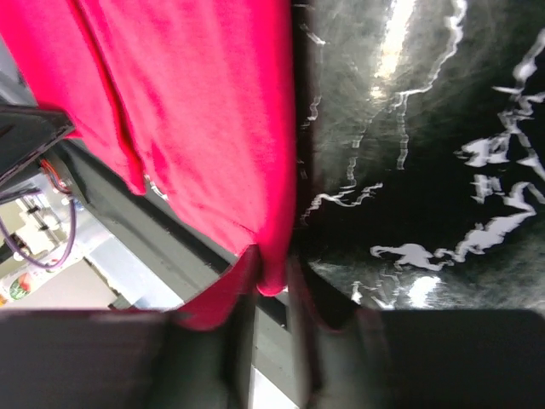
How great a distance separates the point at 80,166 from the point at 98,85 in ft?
0.600

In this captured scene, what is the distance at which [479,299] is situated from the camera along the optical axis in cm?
9.6

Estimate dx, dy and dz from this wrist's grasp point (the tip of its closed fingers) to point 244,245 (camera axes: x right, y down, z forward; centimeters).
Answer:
(-1.3, -0.2, 1.0)

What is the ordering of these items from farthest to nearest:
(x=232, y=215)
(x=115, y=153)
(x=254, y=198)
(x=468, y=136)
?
(x=115, y=153) → (x=232, y=215) → (x=254, y=198) → (x=468, y=136)

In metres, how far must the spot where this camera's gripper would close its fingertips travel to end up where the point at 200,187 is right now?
0.046

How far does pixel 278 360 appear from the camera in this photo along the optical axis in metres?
0.247

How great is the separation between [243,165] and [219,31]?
0.046 meters

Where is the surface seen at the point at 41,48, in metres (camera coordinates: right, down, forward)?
(-0.143, -0.098, 0.201)

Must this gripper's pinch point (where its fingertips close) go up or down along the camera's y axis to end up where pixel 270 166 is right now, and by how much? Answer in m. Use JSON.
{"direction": "up", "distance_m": 0.033}

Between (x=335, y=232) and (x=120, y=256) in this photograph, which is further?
(x=120, y=256)

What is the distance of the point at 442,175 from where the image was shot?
0.268ft

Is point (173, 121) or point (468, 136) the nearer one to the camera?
point (468, 136)

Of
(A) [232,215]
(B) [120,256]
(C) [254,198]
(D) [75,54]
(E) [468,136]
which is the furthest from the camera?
(B) [120,256]

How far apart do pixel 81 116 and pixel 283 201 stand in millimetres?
175

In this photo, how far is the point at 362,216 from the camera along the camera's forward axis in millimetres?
108

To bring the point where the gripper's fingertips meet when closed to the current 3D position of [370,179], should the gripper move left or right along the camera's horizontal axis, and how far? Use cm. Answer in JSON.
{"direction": "right", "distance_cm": 2.9}

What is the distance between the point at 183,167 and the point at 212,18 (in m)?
0.079

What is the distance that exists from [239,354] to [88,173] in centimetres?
31.8

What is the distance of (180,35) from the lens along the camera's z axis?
10.9 cm

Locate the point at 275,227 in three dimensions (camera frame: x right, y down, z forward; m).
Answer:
(0.000, 0.008, 0.127)

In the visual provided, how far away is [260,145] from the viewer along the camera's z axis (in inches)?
4.35

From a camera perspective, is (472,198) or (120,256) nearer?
(472,198)

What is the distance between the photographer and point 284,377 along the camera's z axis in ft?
0.853

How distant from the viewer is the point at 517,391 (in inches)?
1.15

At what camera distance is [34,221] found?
3.758ft

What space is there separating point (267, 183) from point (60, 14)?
5.54 inches

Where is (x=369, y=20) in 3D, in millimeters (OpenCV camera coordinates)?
(20, -41, 72)
